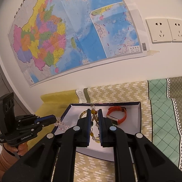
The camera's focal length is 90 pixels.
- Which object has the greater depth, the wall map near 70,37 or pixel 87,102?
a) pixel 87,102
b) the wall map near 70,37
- a)
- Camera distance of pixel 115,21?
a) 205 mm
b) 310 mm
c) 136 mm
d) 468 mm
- a)
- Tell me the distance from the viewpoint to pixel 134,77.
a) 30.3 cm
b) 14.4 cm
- a)
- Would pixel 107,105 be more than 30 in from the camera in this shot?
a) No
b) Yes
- a)
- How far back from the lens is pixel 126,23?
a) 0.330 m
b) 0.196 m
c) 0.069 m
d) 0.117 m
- b)
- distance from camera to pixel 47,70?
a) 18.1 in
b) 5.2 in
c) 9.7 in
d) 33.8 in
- a)
